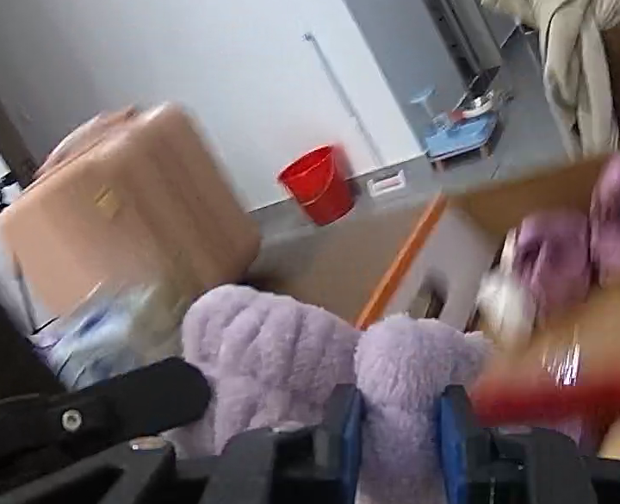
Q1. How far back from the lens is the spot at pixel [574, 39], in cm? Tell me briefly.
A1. Depth: 95 centimetres.

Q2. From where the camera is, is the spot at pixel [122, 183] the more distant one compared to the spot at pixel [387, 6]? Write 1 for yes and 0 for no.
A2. 0

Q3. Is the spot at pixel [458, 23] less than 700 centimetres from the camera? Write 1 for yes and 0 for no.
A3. 1

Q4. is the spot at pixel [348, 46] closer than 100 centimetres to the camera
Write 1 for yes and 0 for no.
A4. 0

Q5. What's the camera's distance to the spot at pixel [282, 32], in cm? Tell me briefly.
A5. 295 centimetres, roughly.

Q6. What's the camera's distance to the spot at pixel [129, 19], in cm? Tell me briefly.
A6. Its depth is about 331 centimetres.

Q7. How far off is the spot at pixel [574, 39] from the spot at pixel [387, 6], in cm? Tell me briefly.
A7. About 228 centimetres.

